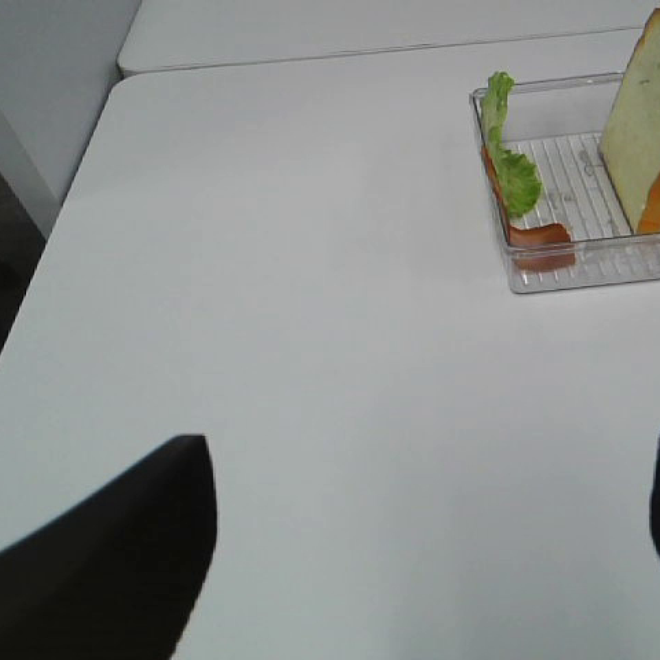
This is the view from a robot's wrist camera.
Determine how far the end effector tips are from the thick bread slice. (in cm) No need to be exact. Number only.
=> 40
